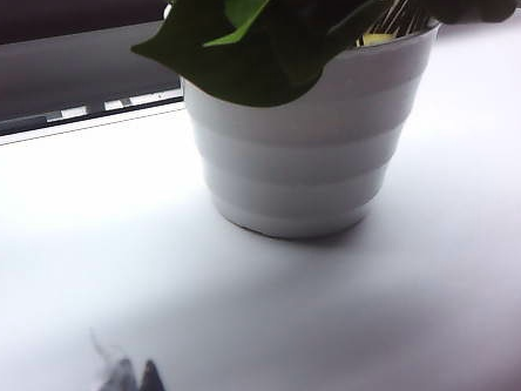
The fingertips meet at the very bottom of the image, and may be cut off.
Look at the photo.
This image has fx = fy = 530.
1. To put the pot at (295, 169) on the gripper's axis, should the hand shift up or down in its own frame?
Shift down.
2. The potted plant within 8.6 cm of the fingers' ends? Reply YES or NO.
NO
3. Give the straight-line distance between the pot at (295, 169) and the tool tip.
Looks like 21.9 cm.
